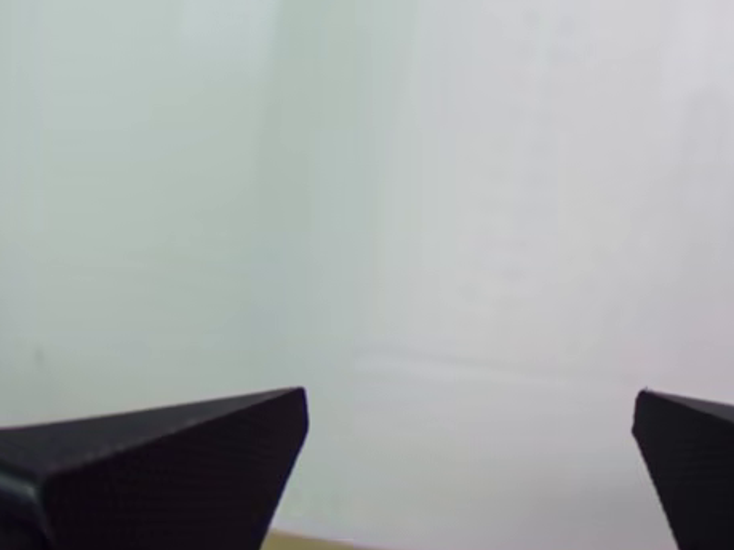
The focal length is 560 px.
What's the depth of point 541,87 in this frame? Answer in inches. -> approximately 17.4 inches
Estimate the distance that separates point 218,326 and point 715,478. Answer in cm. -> approximately 50.9 centimetres
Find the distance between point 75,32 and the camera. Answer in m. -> approximately 0.465 metres
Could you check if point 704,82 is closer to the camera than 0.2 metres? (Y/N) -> N
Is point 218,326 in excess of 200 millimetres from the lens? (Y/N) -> Y
